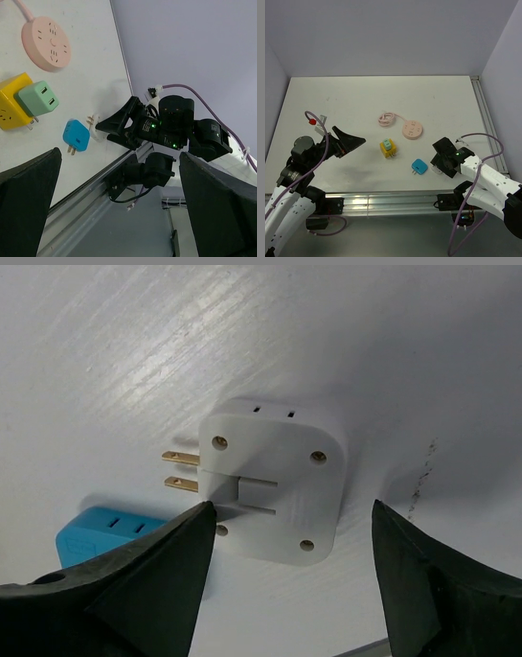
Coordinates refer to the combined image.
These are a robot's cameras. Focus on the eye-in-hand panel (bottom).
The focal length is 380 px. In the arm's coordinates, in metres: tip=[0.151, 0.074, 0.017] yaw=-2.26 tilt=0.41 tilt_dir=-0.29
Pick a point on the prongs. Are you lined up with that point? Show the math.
Prongs: pixel (184, 457)
Where the gripper would land: (291, 513)
Offset right in the image ≈ -0.046 m
Offset up in the image ≈ 0.017 m
Image right, in the arm's axes = (cos(yaw), sin(yaw)) = (cos(-2.26), sin(-2.26)) = (-0.636, -0.772)
Image up, in the arm's axes = (-sin(yaw), cos(yaw)) = (0.772, -0.636)
Move = offset right * image right + offset up * image up = -0.046 * (-0.636, -0.772) + 0.017 * (0.772, -0.636) = (0.042, 0.025) m
New position = tip + move = (0.151, 0.074) + (0.042, 0.025) = (0.193, 0.099) m
Distance to move = sqrt(0.042^2 + 0.025^2) = 0.049 m
Lined up (within 0.02 m)? 0.049 >= 0.02, so no
